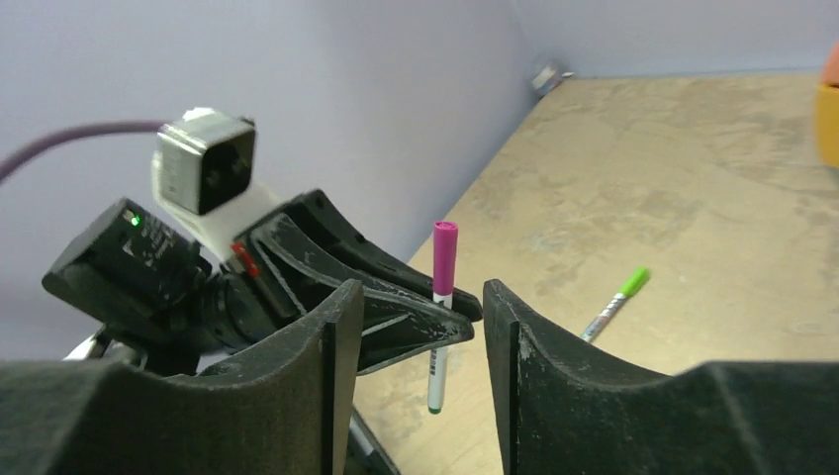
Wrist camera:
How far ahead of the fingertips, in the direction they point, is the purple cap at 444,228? 5.4 centimetres
